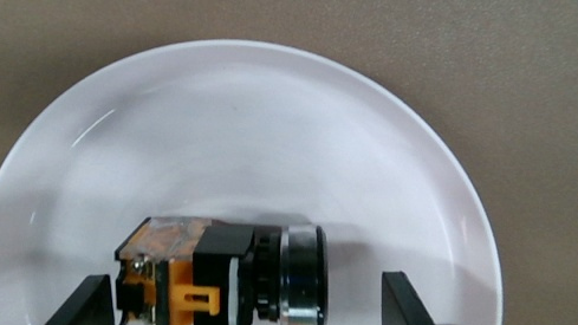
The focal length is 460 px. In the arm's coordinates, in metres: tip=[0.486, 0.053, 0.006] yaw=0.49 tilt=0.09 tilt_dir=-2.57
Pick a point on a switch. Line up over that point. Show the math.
Switch: pixel (215, 285)
Where the gripper would land: (246, 281)
Offset right in the image ~ -0.005 m
Offset up in the image ~ 0.013 m
Image right, in the arm's axes = (cos(yaw), sin(yaw)) = (cos(0.49), sin(0.49)) = (0.882, 0.471)
Image up, in the arm's axes = (-sin(yaw), cos(yaw)) = (-0.471, 0.882)
Move = offset right * image right + offset up * image up = -0.005 * (0.882, 0.471) + 0.013 * (-0.471, 0.882) = (-0.011, 0.009) m
Goal = tip + move = (0.486, 0.053) + (-0.011, 0.009) = (0.475, 0.062) m
Length of the move = sqrt((-0.011)**2 + 0.009**2) = 0.014 m
Lined up to begin with (within 0.02 m)? 0.014 < 0.02, so yes
